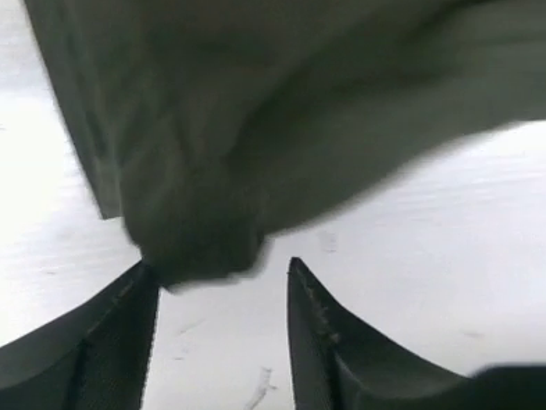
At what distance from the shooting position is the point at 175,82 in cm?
19.1

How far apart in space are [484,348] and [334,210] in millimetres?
153

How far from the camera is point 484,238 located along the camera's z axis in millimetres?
285

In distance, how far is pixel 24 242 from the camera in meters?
0.221

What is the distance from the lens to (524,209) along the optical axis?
0.924 ft

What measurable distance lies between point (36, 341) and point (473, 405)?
7.2 centimetres

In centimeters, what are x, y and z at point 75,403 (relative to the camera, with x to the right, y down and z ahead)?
(-2.7, 2.8, 7.4)

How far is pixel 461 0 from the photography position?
20.3cm

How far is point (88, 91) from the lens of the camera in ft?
0.626

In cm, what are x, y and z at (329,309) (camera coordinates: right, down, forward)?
(1.1, 2.0, 10.7)

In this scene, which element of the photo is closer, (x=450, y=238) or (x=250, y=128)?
(x=250, y=128)

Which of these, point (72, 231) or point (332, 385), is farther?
point (72, 231)

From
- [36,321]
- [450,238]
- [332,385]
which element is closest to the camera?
[332,385]

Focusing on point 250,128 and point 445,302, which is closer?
point 250,128

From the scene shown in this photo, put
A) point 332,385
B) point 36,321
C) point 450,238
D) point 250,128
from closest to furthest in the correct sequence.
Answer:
point 332,385
point 250,128
point 36,321
point 450,238

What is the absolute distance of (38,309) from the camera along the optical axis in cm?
24.0

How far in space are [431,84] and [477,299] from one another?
14.3cm

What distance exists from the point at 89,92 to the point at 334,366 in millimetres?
148

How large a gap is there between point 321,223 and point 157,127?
0.094 m

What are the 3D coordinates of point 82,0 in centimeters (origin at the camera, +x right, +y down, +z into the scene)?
(-6.2, -6.6, 17.3)

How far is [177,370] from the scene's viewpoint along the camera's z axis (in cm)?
28.0

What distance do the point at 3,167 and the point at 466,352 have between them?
27.3 cm

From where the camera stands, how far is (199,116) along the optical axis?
0.646ft
